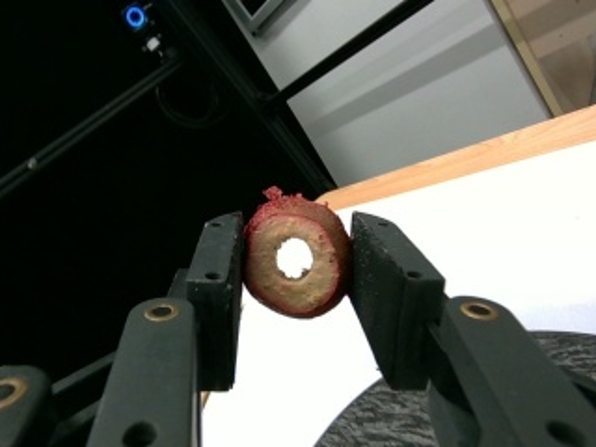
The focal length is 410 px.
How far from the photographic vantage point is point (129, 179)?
1259 mm

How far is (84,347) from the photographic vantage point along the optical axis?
1117 mm

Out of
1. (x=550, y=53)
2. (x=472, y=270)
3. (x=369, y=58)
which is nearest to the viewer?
(x=472, y=270)

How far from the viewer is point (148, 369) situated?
5.4 cm

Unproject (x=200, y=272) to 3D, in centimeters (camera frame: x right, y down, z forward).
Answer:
(-1.9, 0.9, 7.6)

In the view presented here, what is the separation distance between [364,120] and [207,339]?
162.0 centimetres

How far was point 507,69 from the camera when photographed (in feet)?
4.21

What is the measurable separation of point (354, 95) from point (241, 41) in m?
0.47

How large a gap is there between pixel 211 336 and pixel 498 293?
0.23 metres

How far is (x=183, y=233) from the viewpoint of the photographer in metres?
1.36

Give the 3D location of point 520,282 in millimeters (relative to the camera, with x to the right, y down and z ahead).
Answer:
(133, 35, 253)

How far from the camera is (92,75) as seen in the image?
1216 mm

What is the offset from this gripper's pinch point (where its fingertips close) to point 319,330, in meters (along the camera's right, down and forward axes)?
(0.018, 0.084, 0.232)

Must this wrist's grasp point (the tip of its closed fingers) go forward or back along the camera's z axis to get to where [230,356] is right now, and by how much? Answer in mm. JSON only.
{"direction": "back", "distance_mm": 37}

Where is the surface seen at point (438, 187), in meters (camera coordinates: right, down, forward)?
(0.137, -0.036, 0.411)

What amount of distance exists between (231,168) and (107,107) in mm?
480

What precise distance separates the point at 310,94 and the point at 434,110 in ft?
1.61

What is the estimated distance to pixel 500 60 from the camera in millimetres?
1274

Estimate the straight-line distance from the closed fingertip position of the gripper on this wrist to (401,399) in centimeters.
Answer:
14.5

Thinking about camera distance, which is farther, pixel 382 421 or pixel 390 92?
pixel 390 92

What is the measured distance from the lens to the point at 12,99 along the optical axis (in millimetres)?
1059

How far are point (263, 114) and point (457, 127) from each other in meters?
0.68

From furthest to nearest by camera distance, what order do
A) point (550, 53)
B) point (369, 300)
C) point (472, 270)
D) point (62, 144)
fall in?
point (550, 53) → point (62, 144) → point (472, 270) → point (369, 300)

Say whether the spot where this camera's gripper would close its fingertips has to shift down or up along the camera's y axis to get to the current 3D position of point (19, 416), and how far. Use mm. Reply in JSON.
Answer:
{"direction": "down", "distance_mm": 18}

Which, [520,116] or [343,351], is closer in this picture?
[343,351]

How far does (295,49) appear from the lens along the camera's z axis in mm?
1537

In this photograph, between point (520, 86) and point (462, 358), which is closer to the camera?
point (462, 358)
